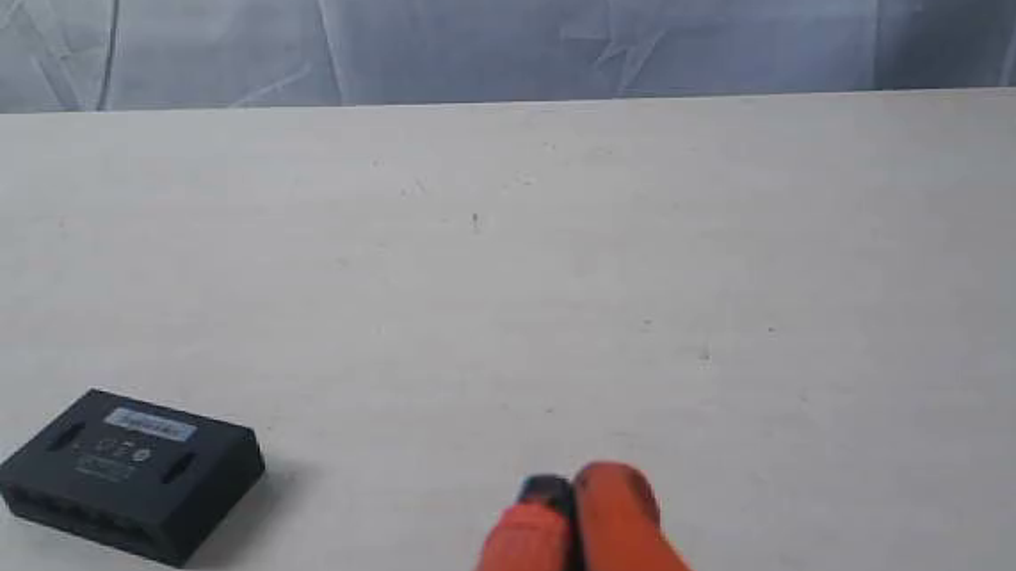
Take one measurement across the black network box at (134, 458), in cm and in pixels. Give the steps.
True span ~ 5.7 cm
Opposite edges: (113, 544), (148, 404)
Span in the image = sqrt((148 - 113)**2 + (544 - 404)**2) = 144 px
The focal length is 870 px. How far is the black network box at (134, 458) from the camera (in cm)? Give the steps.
Depth = focal length * true span / span in the image = 870 * 5.7 / 144 = 34.4 cm
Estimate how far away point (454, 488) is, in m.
0.35
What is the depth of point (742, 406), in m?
0.38
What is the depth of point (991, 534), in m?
0.32
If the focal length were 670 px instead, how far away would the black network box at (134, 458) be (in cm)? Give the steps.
Depth = focal length * true span / span in the image = 670 * 5.7 / 144 = 26.5 cm
